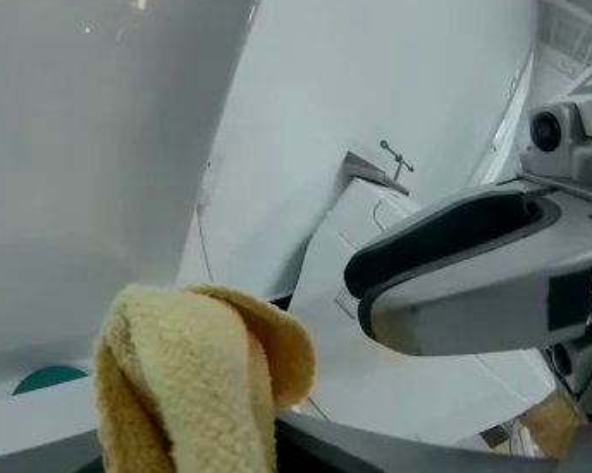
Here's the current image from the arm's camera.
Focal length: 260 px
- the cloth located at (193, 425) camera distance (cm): 5
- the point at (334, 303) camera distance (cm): 58
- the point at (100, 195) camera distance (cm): 9
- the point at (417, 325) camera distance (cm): 8
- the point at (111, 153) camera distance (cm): 8
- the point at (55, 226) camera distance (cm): 8
